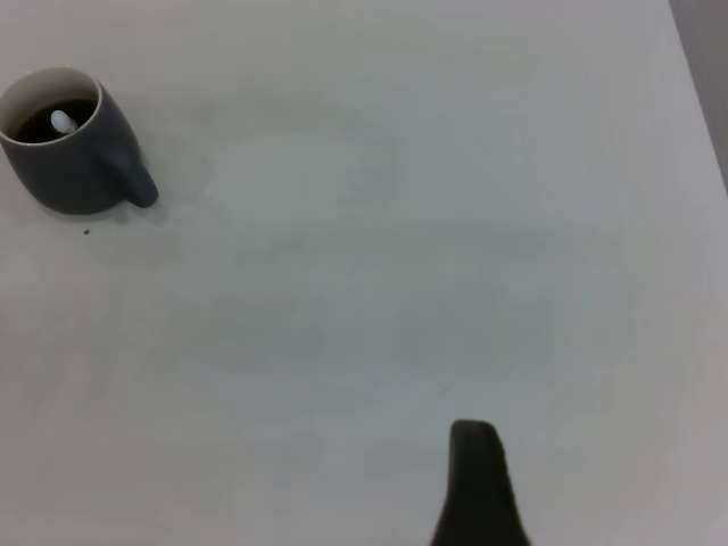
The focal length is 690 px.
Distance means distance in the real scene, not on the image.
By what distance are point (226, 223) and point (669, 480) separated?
14.72 inches

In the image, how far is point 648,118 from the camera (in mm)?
617

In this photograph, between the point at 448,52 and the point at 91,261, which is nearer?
the point at 91,261

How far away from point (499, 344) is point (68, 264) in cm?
33.7

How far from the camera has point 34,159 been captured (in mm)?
492

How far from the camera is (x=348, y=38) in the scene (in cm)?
66.5

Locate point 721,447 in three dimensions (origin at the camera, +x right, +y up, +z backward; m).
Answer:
(0.247, -0.115, -0.475)

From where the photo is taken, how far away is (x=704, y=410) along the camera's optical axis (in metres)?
0.488

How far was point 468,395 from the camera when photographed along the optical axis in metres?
0.492

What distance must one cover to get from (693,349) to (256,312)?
0.323 m

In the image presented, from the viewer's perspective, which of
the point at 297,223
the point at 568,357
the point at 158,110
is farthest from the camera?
the point at 158,110

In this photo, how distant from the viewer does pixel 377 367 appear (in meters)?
0.502

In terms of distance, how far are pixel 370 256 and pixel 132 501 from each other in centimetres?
24.4

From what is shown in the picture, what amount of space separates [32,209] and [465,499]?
0.554 metres

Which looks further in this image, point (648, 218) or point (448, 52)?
point (448, 52)

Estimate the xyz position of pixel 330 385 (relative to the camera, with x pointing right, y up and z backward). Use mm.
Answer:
(-20, -76, -495)

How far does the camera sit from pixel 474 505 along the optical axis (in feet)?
0.314

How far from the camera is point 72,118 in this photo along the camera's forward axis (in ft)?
1.763

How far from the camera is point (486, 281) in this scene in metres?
0.537

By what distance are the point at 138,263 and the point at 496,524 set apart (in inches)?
19.40

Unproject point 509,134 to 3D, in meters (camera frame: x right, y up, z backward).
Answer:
(0.132, 0.126, -0.608)

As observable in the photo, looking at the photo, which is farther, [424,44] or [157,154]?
[424,44]

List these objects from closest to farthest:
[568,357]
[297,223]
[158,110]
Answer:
[568,357]
[297,223]
[158,110]
